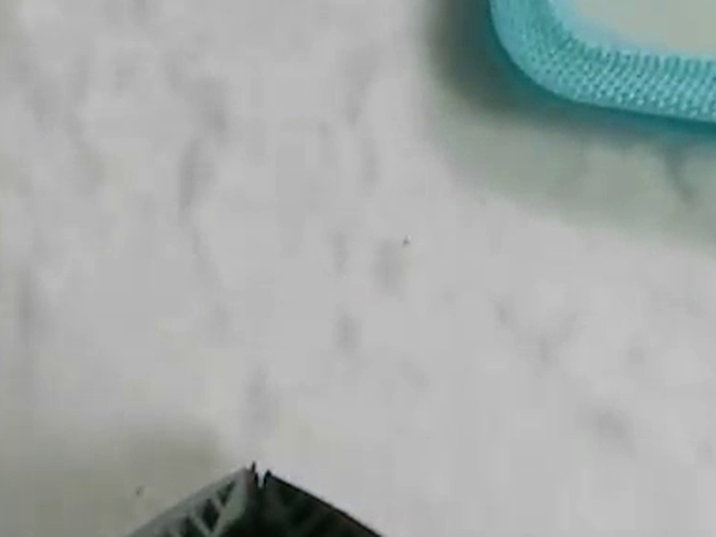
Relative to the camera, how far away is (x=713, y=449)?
5.33 inches

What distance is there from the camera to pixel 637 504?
5.32 inches

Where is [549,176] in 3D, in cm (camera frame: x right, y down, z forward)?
(3.2, -1.5, 14.8)

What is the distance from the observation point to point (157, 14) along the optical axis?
15.7 cm

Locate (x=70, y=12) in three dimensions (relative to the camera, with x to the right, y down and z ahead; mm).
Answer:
(-53, -47, 158)

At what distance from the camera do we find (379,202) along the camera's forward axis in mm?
148

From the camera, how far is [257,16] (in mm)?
156

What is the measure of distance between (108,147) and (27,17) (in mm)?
31

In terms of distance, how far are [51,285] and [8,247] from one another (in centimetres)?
1.1

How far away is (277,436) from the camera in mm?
141

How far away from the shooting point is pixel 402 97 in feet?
0.500

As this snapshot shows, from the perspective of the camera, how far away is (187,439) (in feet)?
0.457

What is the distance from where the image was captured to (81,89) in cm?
15.4

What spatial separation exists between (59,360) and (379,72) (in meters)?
0.075

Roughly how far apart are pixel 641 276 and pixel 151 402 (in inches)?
3.31

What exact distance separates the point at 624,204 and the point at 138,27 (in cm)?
9.1

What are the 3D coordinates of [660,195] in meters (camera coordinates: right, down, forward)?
(0.050, -0.012, 0.146)
